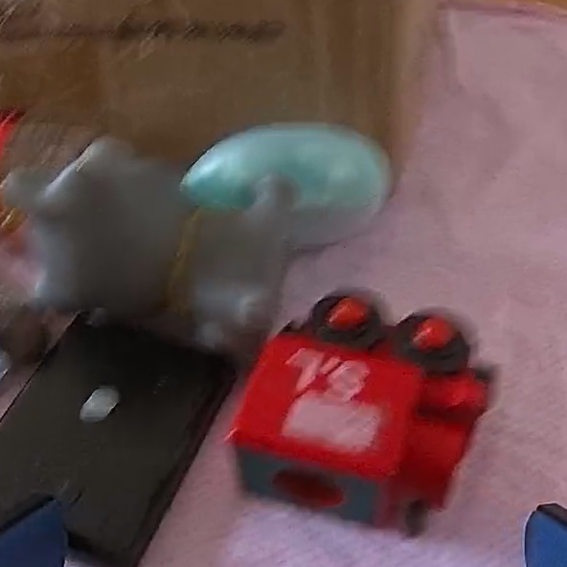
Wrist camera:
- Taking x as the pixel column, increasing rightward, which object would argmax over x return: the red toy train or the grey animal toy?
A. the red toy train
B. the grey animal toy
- A. the red toy train
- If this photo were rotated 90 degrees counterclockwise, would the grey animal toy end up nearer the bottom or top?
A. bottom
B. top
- A. bottom
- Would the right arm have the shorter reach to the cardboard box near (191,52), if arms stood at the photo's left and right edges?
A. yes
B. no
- B. no
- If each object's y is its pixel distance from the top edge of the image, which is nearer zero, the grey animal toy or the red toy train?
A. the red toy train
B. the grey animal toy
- B. the grey animal toy
